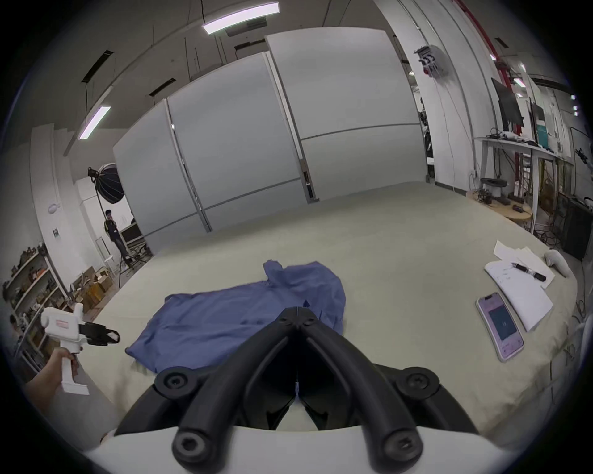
Let me know the depth of the spot at pixel 307,169. Use m. Digits only. -> 1.36
Kindly provide the distance between the spot at pixel 307,169 and the spot at pixel 357,199. Use m. Digits only. -> 0.61
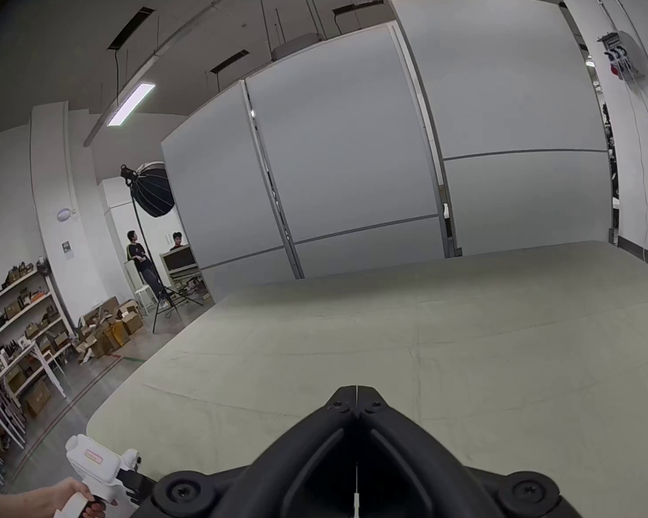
Let me know the depth of the spot at pixel 494,205. Use m. Digits only. -> 1.17
Kindly provide the distance between the spot at pixel 205,295 and the spot at pixel 359,221. Use m. Digits only. -> 3.14
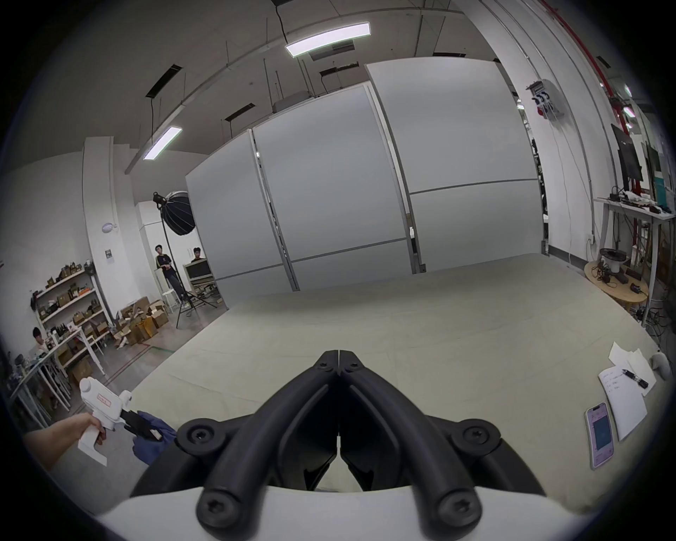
Let me know the depth of the spot at pixel 419,125. Use m. Digits only. -> 1.08
Kindly provide the distance between the spot at pixel 337,114 and the spot at pixel 279,334. Use m. Digits only. -> 1.48
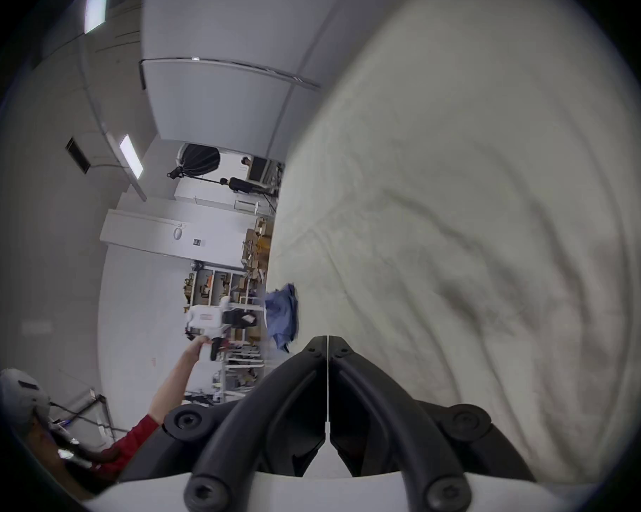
Let me know the depth of the spot at pixel 407,191. Use m. Digits only. -> 0.23
Kindly provide the distance between the spot at pixel 225,195 and the spot at pixel 267,135. Use m. Digits only. -> 4.72
